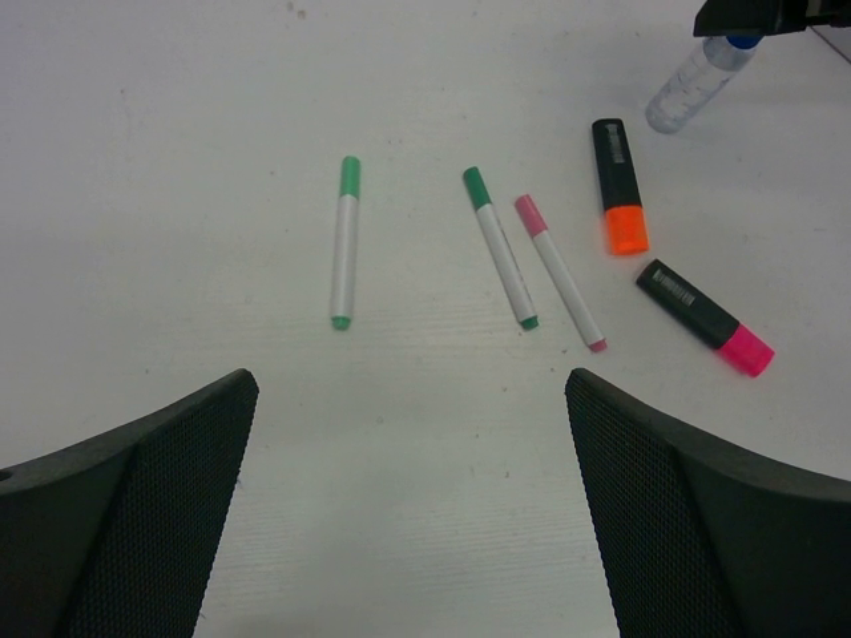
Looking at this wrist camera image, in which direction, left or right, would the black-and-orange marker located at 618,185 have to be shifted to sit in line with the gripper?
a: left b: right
a
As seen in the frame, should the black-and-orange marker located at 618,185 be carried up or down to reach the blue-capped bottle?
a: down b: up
b
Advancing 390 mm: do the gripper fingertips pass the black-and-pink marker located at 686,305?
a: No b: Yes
b
